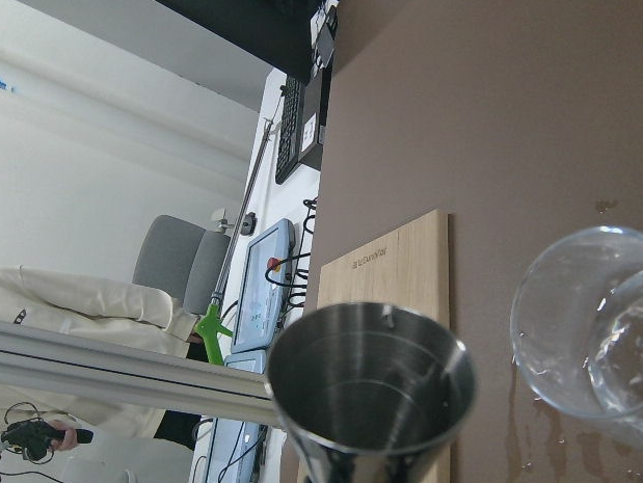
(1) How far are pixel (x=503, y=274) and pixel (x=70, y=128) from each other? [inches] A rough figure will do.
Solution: ~101 inches
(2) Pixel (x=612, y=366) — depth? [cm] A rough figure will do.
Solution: ~19 centimeters
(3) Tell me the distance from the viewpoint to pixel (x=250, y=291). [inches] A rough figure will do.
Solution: ~47 inches
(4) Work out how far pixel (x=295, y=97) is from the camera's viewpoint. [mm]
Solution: ~1351 millimeters
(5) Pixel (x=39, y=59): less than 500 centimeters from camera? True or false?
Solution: true
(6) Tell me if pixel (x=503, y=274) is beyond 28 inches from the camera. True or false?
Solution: false
